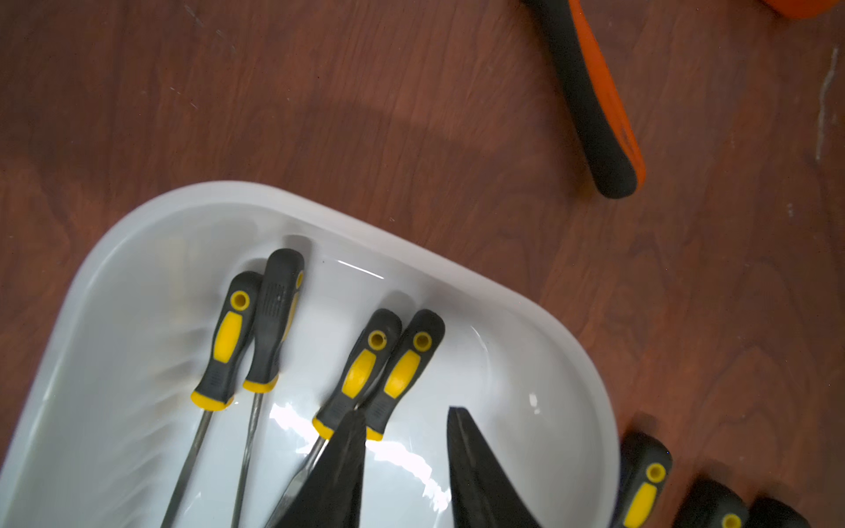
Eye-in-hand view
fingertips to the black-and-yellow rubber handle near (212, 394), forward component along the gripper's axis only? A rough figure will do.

~3 cm.

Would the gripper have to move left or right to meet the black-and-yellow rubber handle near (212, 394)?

Left.

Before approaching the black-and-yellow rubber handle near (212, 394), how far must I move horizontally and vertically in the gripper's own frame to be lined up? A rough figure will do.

9 cm left, 2 cm down.

